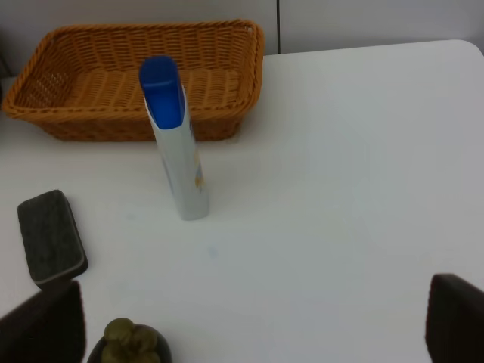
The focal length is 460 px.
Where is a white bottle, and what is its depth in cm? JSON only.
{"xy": [165, 97], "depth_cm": 35.7}
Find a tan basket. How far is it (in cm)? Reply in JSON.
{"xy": [78, 90], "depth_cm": 63.1}
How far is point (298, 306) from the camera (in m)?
0.398
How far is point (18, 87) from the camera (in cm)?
53.5
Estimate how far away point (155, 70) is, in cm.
36.5
